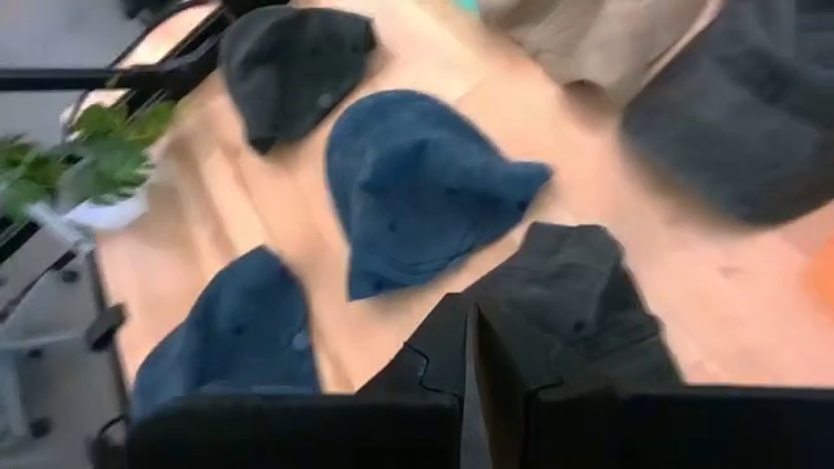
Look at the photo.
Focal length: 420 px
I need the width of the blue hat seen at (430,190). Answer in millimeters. 191mm.
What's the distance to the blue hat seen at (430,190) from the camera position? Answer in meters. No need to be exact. 0.37m.
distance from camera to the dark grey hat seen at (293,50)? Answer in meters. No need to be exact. 0.49m.
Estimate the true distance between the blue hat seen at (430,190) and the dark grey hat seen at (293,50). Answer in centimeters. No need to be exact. 26cm.
